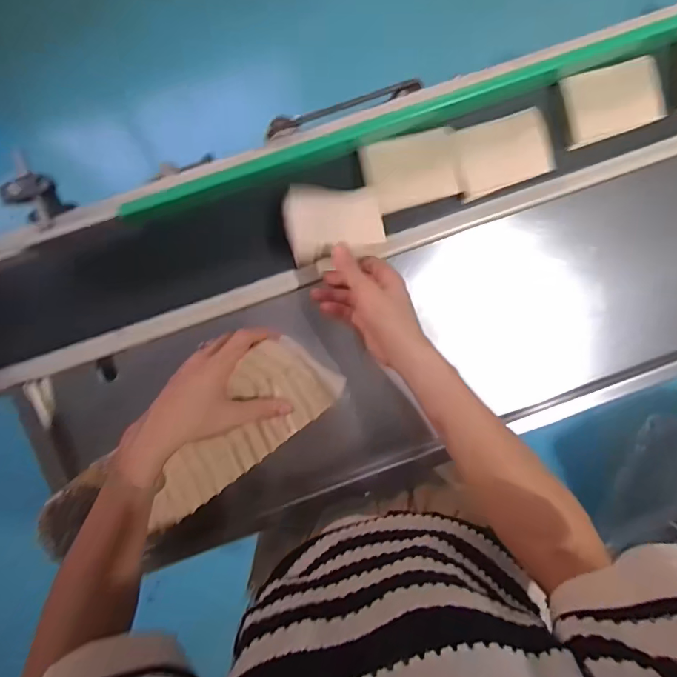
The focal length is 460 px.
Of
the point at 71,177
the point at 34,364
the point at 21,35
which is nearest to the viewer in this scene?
the point at 34,364

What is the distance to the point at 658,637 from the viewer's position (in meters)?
0.260

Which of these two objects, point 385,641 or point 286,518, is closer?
point 385,641

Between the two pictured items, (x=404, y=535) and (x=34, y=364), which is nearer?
(x=404, y=535)

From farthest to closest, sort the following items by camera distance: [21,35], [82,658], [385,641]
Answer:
[21,35]
[82,658]
[385,641]

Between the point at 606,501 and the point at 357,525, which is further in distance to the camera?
the point at 606,501

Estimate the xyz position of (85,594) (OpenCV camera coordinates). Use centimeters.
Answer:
(-19.8, 20.1, 36.4)

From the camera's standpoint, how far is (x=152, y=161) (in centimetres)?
108.9

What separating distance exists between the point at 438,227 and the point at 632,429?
1185 mm

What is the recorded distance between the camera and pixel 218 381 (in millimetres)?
441

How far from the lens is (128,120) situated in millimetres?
1004

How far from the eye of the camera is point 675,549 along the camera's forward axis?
0.276m

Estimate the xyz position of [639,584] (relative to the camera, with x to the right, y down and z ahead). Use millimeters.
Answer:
(179, 146, 276)

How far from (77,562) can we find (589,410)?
4.311 ft

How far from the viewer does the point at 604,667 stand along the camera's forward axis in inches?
9.89

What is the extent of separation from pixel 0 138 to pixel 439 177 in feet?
2.218

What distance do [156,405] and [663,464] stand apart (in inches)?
60.19

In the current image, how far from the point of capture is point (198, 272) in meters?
0.712

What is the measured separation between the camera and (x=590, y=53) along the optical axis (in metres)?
0.511

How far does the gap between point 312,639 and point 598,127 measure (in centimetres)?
57.7

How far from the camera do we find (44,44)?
71.0cm

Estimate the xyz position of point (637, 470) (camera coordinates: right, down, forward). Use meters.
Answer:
(0.896, 0.396, 1.394)

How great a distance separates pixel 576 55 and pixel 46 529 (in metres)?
0.732
